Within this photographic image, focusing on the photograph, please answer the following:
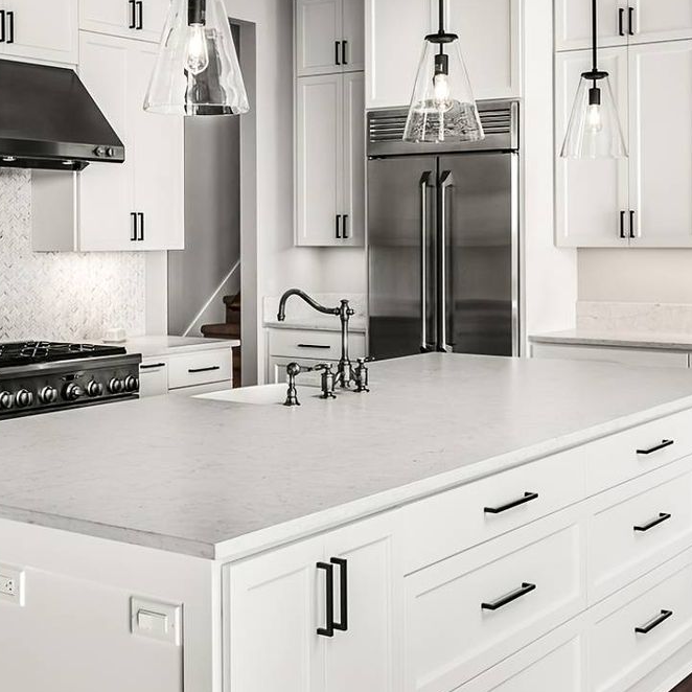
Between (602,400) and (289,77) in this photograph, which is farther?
(289,77)

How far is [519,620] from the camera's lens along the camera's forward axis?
8.77 feet

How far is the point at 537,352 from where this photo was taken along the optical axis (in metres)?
5.69

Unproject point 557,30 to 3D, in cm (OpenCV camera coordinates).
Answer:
(107, -160, 577)

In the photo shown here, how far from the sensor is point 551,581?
2.81 meters

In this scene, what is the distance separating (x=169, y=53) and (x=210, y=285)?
563 cm

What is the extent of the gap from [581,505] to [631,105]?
3193mm

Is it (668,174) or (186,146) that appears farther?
(186,146)

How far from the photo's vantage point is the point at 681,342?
5283 millimetres

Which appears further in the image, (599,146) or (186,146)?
(186,146)

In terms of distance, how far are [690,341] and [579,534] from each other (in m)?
2.62

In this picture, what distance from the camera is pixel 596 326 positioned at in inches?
242

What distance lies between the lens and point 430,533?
233 cm

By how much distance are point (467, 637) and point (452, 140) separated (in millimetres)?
1401

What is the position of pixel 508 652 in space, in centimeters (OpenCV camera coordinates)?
(37, 70, 262)

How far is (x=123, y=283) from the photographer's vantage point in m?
6.05

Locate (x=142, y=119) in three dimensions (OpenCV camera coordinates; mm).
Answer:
(-1003, -1117, 5634)

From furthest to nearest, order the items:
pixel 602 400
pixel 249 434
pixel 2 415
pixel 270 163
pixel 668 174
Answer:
pixel 270 163 > pixel 668 174 > pixel 2 415 > pixel 602 400 > pixel 249 434

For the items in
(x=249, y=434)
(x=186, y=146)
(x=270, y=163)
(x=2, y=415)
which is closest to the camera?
(x=249, y=434)

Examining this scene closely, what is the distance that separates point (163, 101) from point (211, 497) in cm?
87

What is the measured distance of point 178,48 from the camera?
240 centimetres

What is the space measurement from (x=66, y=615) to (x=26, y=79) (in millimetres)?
3517

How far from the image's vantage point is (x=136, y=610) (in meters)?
1.89
